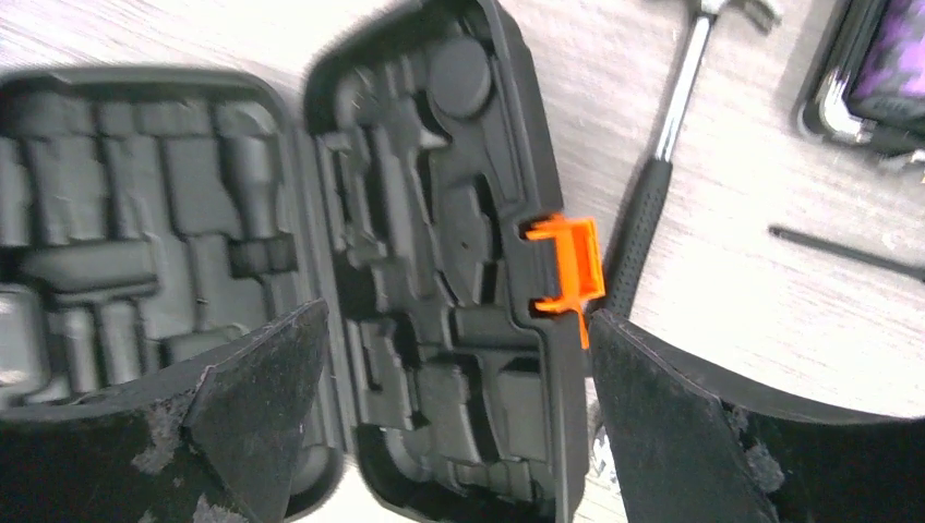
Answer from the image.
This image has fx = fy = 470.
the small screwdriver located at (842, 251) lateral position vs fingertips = Right: 8.4 inches.
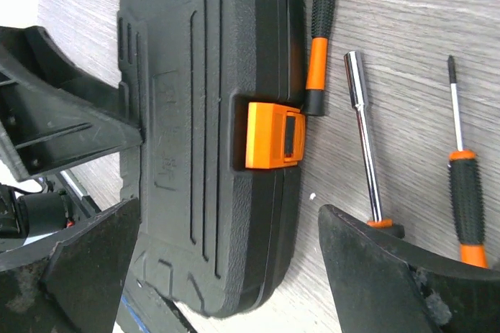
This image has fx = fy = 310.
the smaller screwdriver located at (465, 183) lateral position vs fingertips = Right: 4.6 inches.
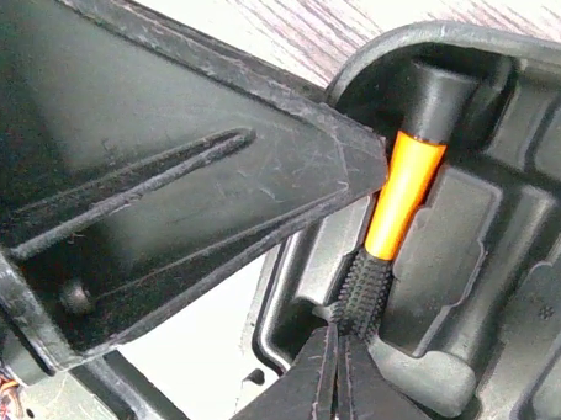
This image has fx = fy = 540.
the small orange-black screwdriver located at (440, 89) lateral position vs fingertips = Right: 0.9 inches.
